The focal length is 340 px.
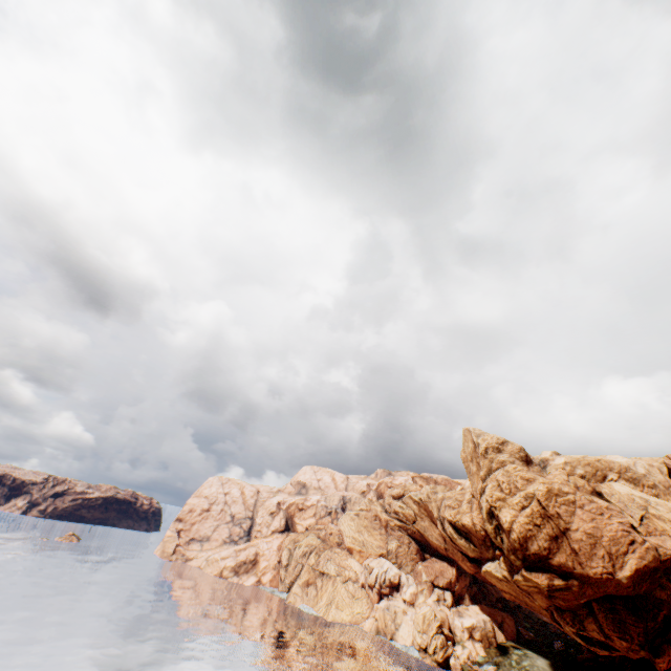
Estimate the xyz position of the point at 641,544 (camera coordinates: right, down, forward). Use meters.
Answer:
(43.64, 29.87, 47.91)

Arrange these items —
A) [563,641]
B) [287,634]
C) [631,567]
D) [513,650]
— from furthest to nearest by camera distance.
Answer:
[563,641]
[513,650]
[287,634]
[631,567]

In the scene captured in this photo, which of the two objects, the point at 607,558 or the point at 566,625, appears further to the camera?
the point at 566,625

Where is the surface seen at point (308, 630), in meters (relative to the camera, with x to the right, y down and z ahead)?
(-5.53, 61.08, 69.44)

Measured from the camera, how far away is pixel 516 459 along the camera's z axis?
65.6 m

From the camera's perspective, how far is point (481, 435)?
72.6 meters

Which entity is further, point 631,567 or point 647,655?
point 647,655

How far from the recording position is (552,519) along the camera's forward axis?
52031 millimetres

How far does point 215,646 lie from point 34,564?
52.8 metres

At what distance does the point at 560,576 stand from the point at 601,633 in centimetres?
1158

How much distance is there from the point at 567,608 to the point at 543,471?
70.4 feet

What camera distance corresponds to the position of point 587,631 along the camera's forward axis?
52.9 meters

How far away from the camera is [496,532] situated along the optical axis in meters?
58.2

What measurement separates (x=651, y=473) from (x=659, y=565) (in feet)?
73.9

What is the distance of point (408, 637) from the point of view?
72125 millimetres

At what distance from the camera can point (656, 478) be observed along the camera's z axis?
6322 centimetres

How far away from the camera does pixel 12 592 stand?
57812 millimetres

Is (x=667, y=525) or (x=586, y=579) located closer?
(x=586, y=579)

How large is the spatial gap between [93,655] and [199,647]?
1497cm

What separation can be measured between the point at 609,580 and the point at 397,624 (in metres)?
47.8

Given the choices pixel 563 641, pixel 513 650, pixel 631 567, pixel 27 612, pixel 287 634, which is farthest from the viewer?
pixel 563 641

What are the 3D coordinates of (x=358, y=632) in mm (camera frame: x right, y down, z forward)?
(5014, 66113, 74625)

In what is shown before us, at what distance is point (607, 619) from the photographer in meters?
51.2
